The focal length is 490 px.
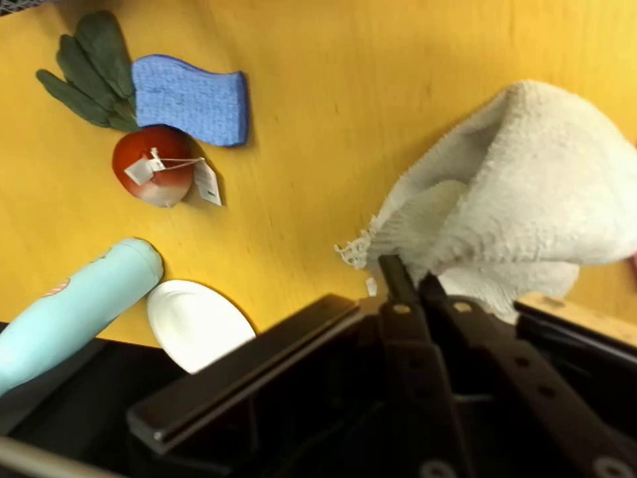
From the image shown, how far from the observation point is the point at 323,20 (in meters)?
0.386

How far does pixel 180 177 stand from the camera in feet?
1.532

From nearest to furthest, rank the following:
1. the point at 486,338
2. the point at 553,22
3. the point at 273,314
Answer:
the point at 486,338 → the point at 553,22 → the point at 273,314

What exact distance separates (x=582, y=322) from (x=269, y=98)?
370mm

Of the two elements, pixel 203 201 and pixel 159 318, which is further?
pixel 159 318

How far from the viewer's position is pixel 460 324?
12.0 centimetres

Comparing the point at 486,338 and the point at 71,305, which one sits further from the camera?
the point at 71,305

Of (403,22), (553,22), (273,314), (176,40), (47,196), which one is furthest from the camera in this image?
(47,196)

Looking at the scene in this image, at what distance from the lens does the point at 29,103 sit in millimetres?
571

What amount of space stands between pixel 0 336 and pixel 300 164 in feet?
1.089

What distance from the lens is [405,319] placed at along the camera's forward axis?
12.1 centimetres

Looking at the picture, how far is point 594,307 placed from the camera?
41.1 centimetres

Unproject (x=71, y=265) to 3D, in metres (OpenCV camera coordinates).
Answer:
(-0.356, 0.038, 0.707)

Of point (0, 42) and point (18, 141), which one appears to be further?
point (18, 141)

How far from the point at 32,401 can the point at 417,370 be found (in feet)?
3.872

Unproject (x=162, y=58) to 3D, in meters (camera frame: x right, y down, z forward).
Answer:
(-0.141, -0.164, 0.444)

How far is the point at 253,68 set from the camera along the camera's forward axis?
16.96 inches

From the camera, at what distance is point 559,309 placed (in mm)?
125

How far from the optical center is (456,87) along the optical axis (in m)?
0.371

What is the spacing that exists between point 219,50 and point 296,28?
8.0 centimetres

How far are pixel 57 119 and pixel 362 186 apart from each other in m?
0.374

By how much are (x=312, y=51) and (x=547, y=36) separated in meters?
0.177

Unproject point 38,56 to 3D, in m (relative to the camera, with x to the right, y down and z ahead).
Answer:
(-0.301, -0.197, 0.528)
